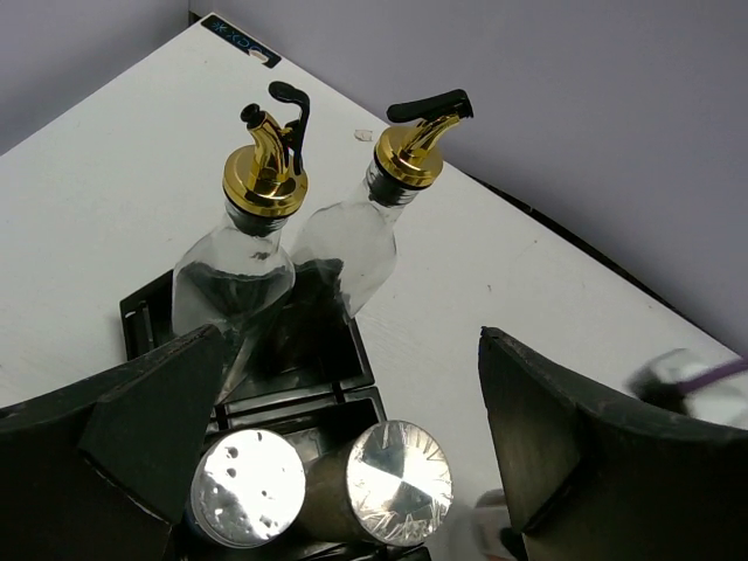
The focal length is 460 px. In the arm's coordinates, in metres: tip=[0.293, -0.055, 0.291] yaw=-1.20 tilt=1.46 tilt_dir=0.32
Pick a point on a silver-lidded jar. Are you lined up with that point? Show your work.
Silver-lidded jar: at (248, 482)
Where the gripper would land if lowered straight down: (253, 434)
Gap right in the picture ~ 0.001 m
Gap up in the picture ~ -0.025 m
Picture right, in the arm's axes = (cos(yaw), sin(yaw)) = (cos(-1.20), sin(-1.20)) = (0.362, -0.932)
Picture up, in the arm's axes = (-sin(yaw), cos(yaw)) = (0.932, 0.362)
Move = gap right * picture right + gap up * picture up = 0.001 * (0.362, -0.932) + (-0.025) * (0.932, 0.362) = (-0.023, -0.010) m
Target = tip + move = (0.293, -0.055) + (-0.023, -0.010) = (0.270, -0.065) m
Distance to move = sqrt((-0.023)**2 + (-0.010)**2) = 0.025 m
Lined up (within 0.02 m)? 0.025 >= 0.02, so no
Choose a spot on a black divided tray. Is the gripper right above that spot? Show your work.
Black divided tray: at (320, 402)
Where the gripper would land if lowered straight down: (253, 434)
Gap right in the picture ~ 0.059 m
Gap up in the picture ~ 0.045 m
Picture right, in the arm's axes = (cos(yaw), sin(yaw)) = (cos(-1.20), sin(-1.20)) = (0.362, -0.932)
Picture up, in the arm's axes = (-sin(yaw), cos(yaw)) = (0.932, 0.362)
Move = gap right * picture right + gap up * picture up = 0.059 * (0.362, -0.932) + 0.045 * (0.932, 0.362) = (0.063, -0.039) m
Target = tip + move = (0.293, -0.055) + (0.063, -0.039) = (0.356, -0.094) m
Distance to move = sqrt(0.063**2 + (-0.039)**2) = 0.074 m
Lined up (within 0.02 m)? 0.074 >= 0.02, so no
